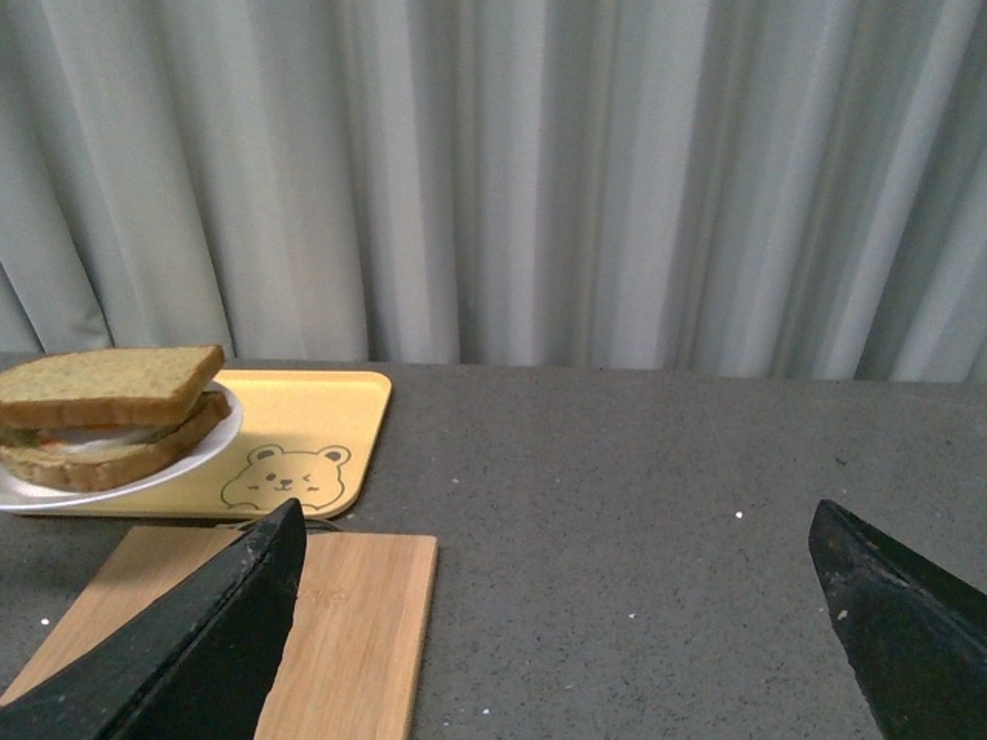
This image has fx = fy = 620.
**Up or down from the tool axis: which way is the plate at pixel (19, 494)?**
To aim directly at the plate at pixel (19, 494), the end effector must shift, in its own frame, down.

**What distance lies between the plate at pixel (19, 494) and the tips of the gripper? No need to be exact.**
The straight-line distance between the gripper tips and the plate at pixel (19, 494) is 43 centimeters.

